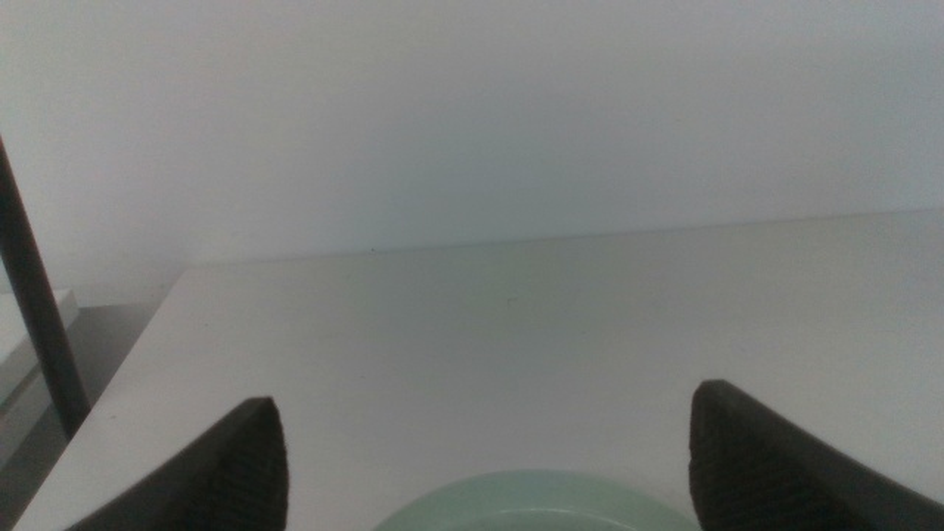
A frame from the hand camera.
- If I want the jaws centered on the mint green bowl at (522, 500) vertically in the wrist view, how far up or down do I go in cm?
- down 16.7 cm
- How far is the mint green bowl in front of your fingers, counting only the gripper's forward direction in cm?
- 18.2 cm
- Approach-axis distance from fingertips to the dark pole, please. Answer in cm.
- 25.6 cm
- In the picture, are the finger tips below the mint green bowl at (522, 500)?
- no
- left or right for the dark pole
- left
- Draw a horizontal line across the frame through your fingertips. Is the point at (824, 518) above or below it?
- below
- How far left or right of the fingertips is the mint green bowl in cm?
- right 2.3 cm
